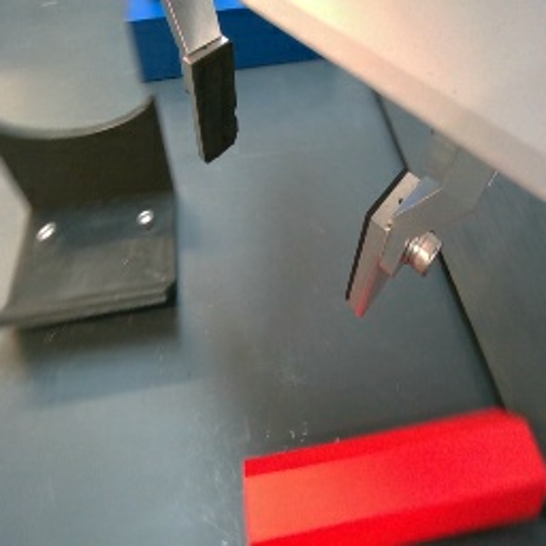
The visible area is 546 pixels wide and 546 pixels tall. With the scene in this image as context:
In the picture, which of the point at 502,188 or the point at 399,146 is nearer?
the point at 502,188

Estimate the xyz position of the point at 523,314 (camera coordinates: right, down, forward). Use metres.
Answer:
(0.161, 0.020, 0.207)

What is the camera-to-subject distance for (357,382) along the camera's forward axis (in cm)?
21.9

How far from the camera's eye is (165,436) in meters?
0.204

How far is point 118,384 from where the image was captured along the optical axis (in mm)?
217

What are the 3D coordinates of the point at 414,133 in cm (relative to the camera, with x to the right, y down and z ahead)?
(13.4, -9.5, 29.9)

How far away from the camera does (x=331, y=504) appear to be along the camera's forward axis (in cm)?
15.7

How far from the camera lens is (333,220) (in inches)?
10.96

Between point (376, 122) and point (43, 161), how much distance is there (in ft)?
0.965

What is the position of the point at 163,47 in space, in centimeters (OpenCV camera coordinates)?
(-10.7, -17.4, 34.0)

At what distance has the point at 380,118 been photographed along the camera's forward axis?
33.7 centimetres

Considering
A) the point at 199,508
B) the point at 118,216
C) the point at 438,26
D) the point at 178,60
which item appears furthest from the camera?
the point at 178,60

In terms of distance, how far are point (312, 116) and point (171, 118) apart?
0.142m

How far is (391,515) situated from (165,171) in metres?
0.233

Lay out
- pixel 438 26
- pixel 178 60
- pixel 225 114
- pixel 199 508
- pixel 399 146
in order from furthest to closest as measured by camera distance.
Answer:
pixel 178 60
pixel 399 146
pixel 199 508
pixel 225 114
pixel 438 26

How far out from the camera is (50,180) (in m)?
0.254

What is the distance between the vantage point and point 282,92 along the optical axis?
1.160 ft

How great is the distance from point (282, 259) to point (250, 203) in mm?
51

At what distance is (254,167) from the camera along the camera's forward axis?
0.304 metres

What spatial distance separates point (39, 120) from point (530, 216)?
426mm

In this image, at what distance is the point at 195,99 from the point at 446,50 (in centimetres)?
10.6

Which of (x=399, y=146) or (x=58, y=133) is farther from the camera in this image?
(x=399, y=146)

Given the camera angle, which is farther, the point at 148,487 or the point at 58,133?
the point at 58,133
